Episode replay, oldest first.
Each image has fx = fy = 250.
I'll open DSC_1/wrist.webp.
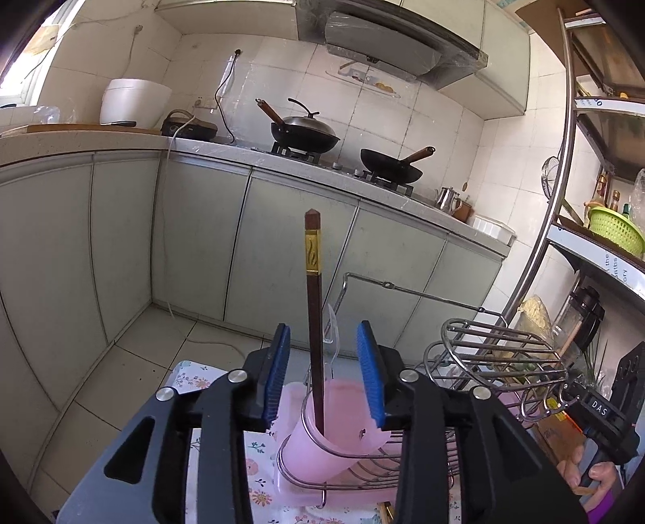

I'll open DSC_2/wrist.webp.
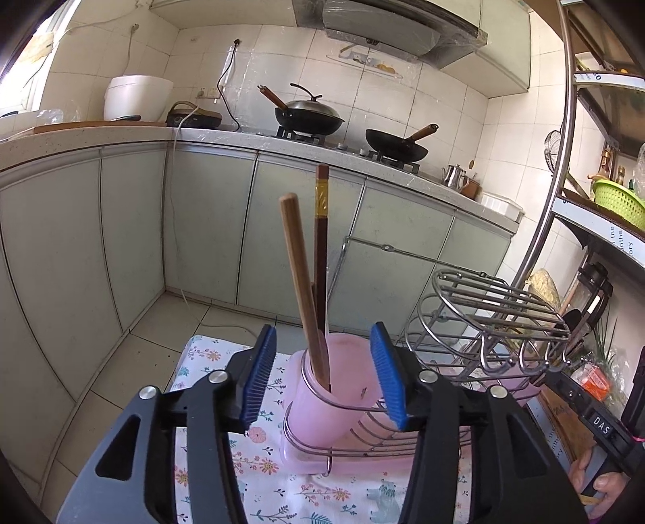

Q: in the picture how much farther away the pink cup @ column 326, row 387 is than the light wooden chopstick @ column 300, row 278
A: 3.6 cm
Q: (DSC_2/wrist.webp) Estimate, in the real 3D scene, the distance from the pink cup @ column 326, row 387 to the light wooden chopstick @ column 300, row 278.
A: 8.1 cm
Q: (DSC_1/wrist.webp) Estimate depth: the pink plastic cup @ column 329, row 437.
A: 12.6 cm
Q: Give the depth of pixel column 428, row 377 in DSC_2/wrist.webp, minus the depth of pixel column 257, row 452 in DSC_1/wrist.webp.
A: -14.6 cm
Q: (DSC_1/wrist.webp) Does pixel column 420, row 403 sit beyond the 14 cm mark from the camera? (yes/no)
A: no
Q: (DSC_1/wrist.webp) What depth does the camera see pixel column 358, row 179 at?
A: 83.9 cm
